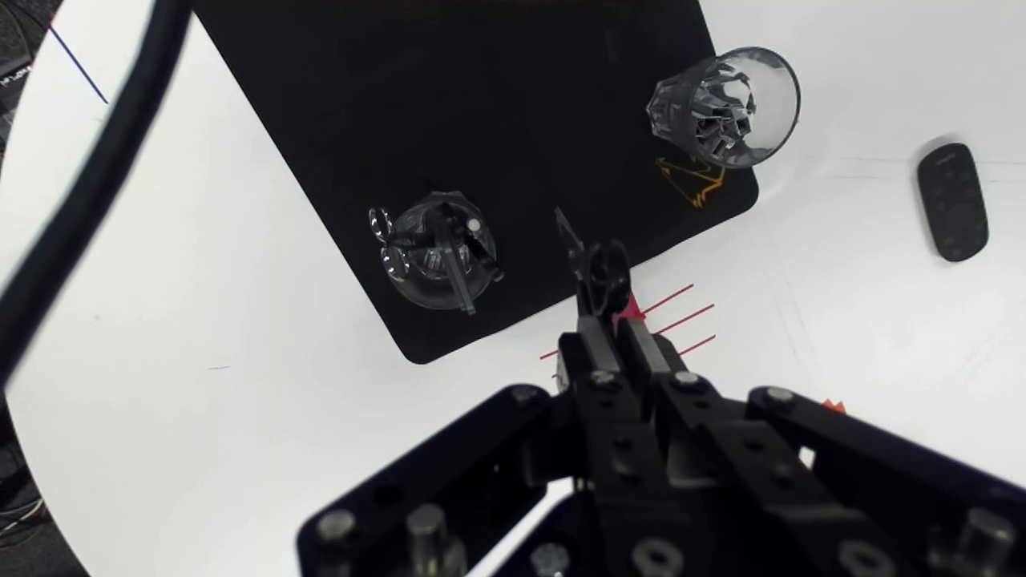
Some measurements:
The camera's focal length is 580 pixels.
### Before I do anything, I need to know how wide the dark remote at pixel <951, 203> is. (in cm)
5.5

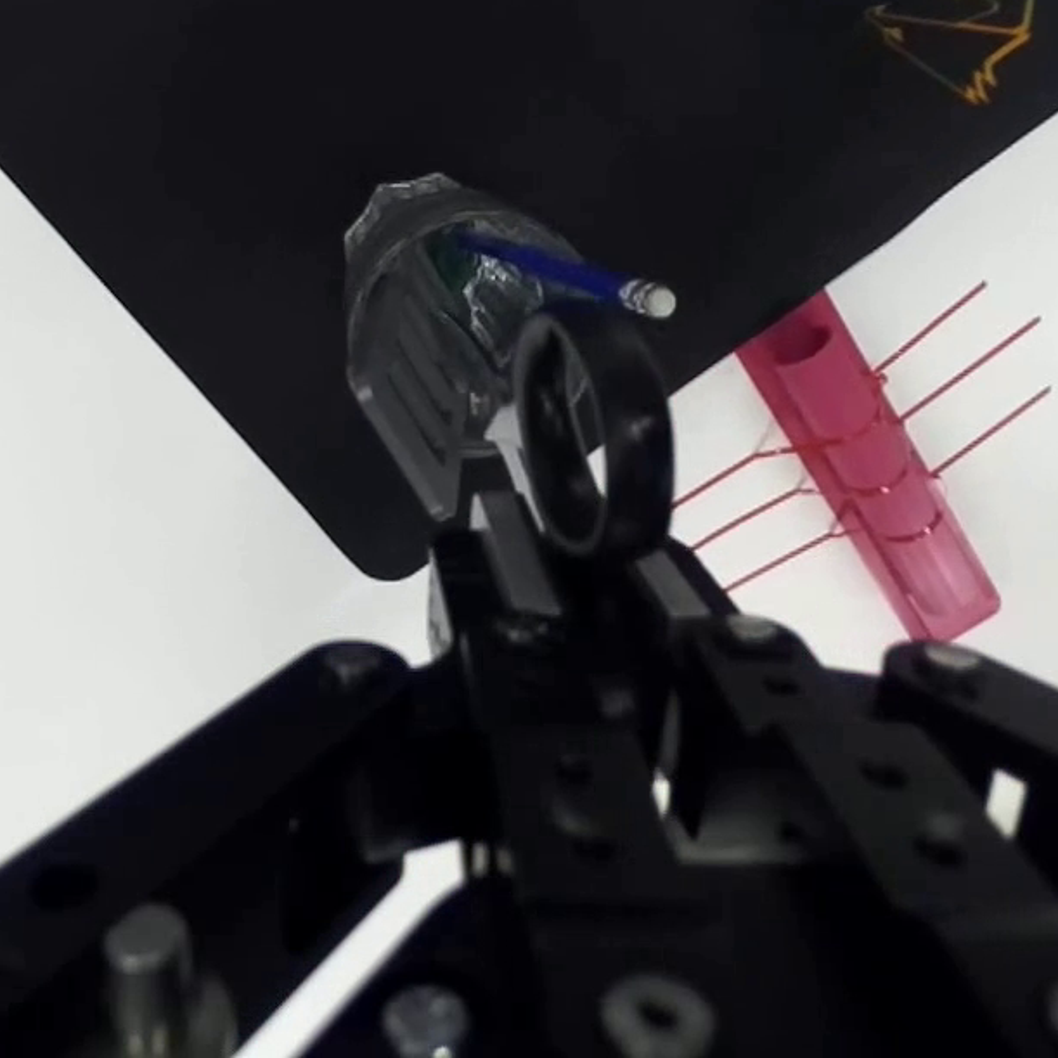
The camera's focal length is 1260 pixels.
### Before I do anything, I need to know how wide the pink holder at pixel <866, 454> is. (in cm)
4.4

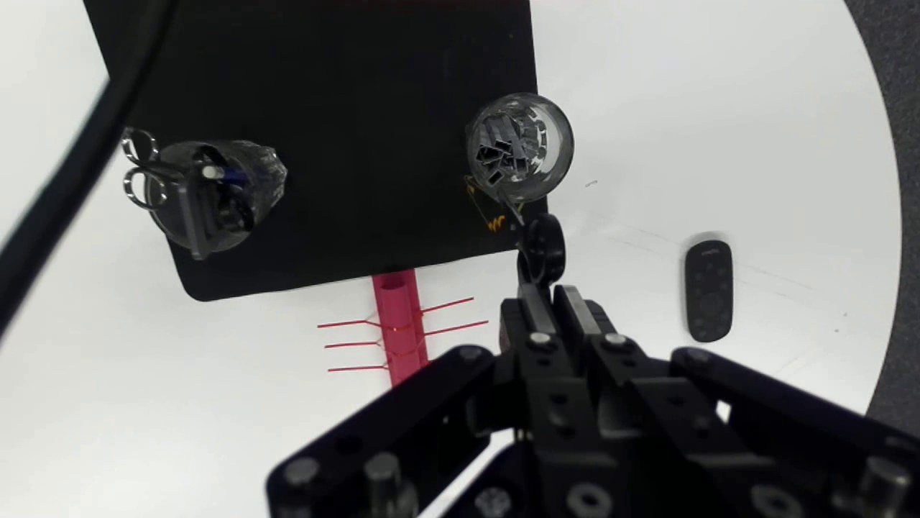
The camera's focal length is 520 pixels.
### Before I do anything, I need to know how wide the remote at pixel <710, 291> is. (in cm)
5.4

